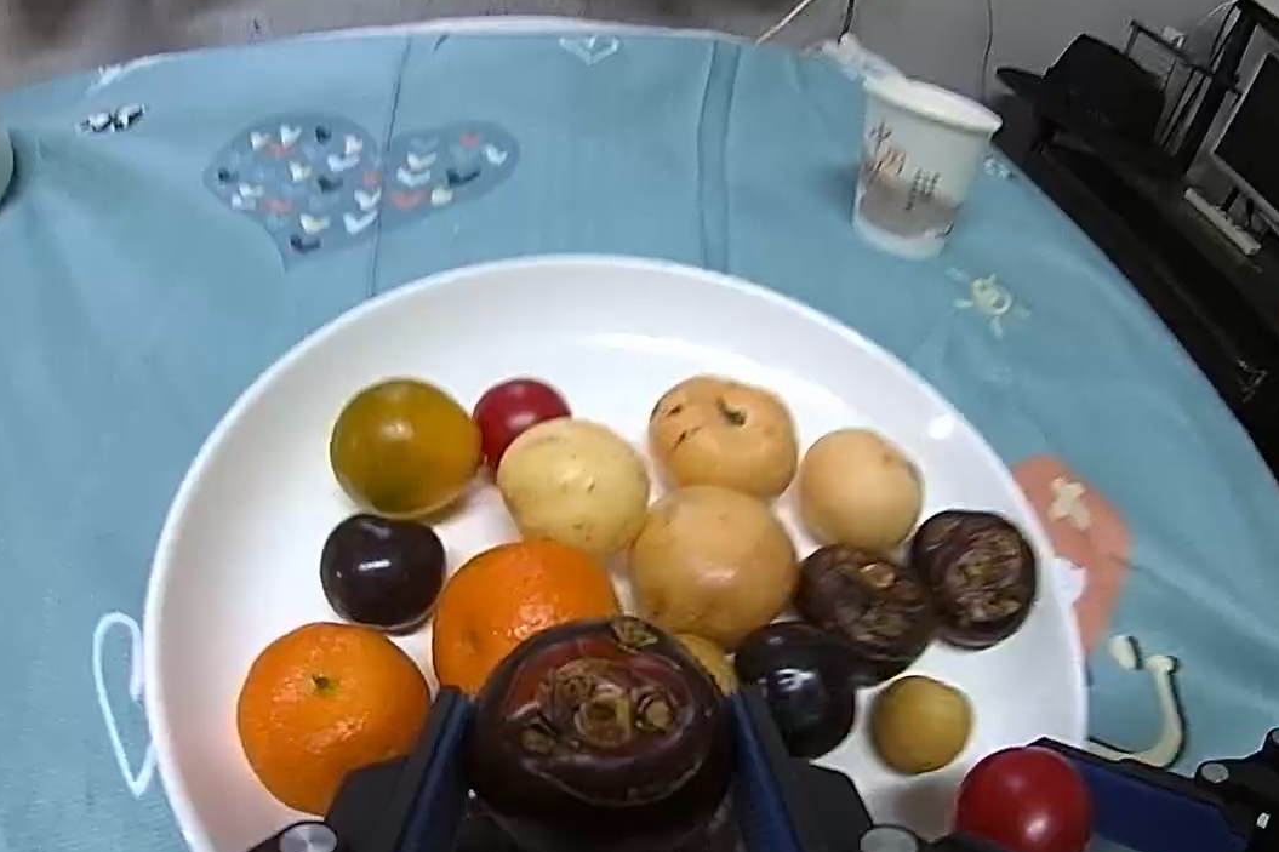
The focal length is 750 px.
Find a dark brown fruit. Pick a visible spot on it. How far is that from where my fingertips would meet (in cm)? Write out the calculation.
Where the fingertips would meet: at (593, 707), depth: about 13.1 cm
Dark brown fruit: at (601, 747), depth: about 10.2 cm
Ahead = object depth - fingertip depth = 10.2 - 13.1 = -2.9 cm
Right of the fingertips: about 0.1 cm
Down from the fingertips: about -0.2 cm
Total distance = sqrt(ahead^2 + right^2 + down^2) = sqrt((-2.9)^2 + 0.1^2 + (-0.2)^2) = 2.9 cm
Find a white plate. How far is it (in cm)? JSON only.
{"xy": [982, 462], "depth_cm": 22.3}
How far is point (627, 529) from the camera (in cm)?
18.9
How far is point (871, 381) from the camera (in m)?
0.244
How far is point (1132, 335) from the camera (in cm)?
31.7
